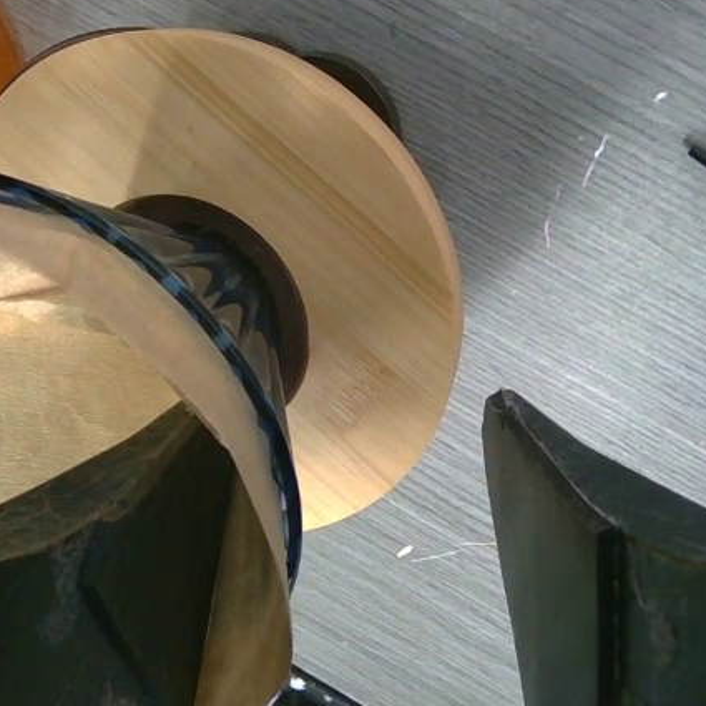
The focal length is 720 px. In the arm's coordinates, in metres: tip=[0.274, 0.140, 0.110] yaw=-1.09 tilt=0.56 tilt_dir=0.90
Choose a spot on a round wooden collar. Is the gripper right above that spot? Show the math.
Round wooden collar: at (150, 112)
Going straight down, the gripper lands at: (368, 386)
Error right in the image ~ -0.043 m
Error up in the image ~ 0.058 m
Image right, in the arm's axes = (cos(yaw), sin(yaw)) = (cos(-1.09), sin(-1.09)) = (0.462, -0.887)
Image up, in the arm's axes = (-sin(yaw), cos(yaw)) = (0.887, 0.462)
Move = error right * image right + error up * image up = -0.043 * (0.462, -0.887) + 0.058 * (0.887, 0.462) = (0.032, 0.065) m
Goal = tip + move = (0.274, 0.140) + (0.032, 0.065) = (0.306, 0.205) m
Length of the move = sqrt(0.032**2 + 0.065**2) = 0.072 m
Lined up (within 0.02 m)? 0.072 >= 0.02, so no
